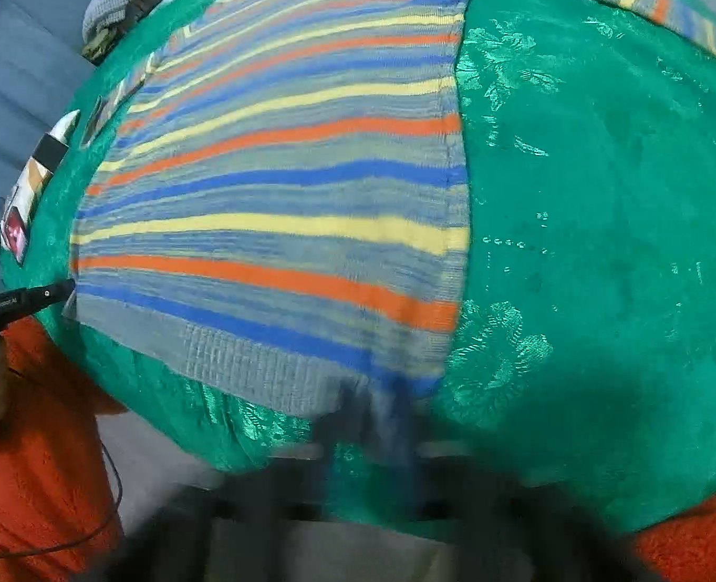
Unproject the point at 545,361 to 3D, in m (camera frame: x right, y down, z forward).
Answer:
(0.064, 0.024, 0.096)

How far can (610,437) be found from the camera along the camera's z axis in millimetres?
80

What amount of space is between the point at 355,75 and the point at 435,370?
0.497ft

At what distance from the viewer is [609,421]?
8.2 centimetres

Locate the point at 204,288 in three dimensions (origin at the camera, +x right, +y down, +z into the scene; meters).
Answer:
(-0.075, -0.001, 0.144)

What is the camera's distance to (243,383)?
0.424ft

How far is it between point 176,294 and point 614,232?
0.202 m

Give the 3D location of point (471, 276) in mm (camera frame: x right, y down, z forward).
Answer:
(41, -5, 111)

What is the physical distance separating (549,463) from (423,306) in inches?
2.95

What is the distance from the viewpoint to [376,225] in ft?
0.401

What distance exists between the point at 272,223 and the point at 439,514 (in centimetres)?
12.8

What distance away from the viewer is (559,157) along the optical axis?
10.6cm

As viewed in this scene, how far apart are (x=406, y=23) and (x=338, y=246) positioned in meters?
0.158

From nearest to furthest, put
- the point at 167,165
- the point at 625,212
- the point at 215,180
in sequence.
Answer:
the point at 625,212 < the point at 215,180 < the point at 167,165

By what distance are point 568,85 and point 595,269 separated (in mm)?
96

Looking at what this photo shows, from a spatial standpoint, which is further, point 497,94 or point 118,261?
point 118,261

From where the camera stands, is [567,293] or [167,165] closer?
[567,293]

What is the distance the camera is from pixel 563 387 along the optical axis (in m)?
0.091

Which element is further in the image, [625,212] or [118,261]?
[118,261]

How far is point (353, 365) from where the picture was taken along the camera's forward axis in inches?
4.53

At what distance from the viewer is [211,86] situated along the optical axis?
20.3 cm

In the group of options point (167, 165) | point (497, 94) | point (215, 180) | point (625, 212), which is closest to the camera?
point (625, 212)

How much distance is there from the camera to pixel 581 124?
0.104m
